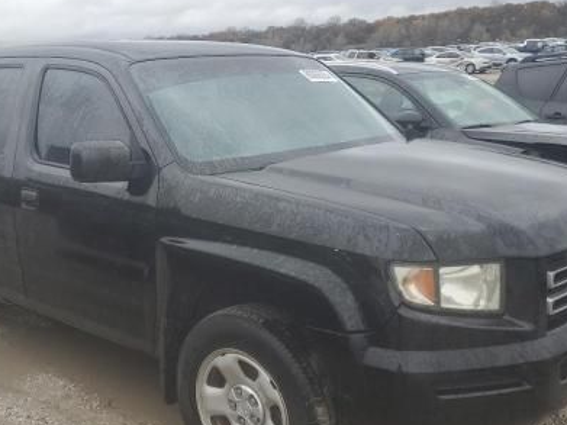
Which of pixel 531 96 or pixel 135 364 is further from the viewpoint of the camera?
pixel 531 96

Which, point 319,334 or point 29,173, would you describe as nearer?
point 319,334

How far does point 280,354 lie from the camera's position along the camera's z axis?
2.84 metres

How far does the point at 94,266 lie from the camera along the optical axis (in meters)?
3.65

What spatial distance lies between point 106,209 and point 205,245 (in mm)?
647

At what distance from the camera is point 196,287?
321cm

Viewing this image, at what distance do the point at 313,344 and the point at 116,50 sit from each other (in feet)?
6.15

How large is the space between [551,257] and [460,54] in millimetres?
52173

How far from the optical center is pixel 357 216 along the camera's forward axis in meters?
2.82

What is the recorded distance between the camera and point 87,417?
3897 mm

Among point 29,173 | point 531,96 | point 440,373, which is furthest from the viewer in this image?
point 531,96

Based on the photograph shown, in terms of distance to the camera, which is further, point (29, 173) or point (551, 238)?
point (29, 173)

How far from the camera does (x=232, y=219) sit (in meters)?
3.06

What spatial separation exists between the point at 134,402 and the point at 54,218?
1090mm

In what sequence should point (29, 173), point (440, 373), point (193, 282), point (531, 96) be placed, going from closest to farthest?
point (440, 373) → point (193, 282) → point (29, 173) → point (531, 96)

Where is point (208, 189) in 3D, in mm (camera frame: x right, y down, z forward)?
(-310, -95, 3191)

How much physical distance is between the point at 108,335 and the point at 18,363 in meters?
1.14

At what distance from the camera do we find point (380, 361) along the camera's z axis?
2691mm

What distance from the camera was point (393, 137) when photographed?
13.7 ft

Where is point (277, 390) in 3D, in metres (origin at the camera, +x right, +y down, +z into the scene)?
(-0.02, 0.67, 2.91)

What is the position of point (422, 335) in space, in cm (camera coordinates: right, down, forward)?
(47, 42, 268)

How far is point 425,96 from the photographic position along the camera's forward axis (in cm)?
683

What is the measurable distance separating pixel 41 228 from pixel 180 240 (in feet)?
3.38
